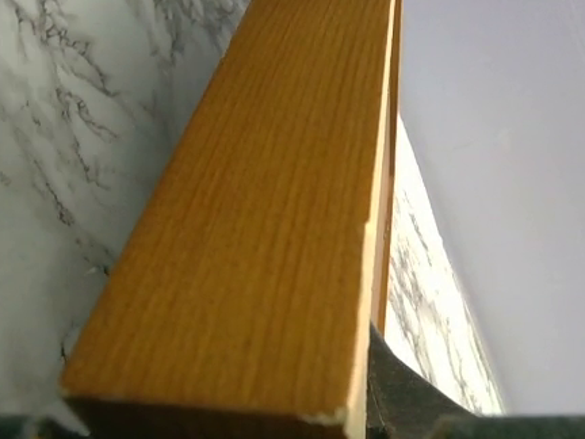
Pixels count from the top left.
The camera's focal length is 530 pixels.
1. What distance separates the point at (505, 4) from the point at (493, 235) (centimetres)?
28.6
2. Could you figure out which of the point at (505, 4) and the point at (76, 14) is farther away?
point at (505, 4)
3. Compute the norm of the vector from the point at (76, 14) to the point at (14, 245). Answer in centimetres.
13.7
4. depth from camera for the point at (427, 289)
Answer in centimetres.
59.1
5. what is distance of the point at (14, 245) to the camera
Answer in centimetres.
21.9
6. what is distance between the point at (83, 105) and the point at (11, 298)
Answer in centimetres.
10.7
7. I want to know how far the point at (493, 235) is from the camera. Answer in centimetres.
69.0
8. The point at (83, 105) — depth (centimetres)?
27.3
